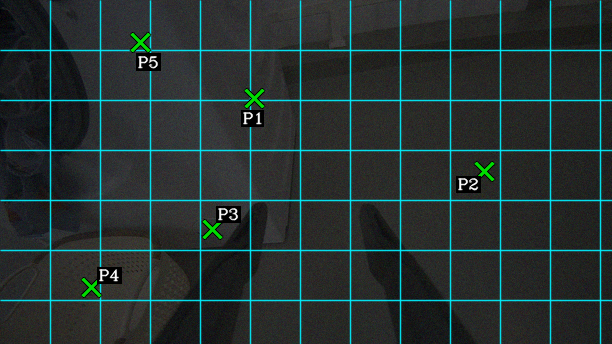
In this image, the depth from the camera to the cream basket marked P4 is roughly 19 inches.
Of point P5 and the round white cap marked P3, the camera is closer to point P5.
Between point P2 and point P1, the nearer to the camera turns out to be point P1.
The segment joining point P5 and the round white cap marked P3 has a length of 13 inches.
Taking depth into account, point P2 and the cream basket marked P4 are 35 inches apart.
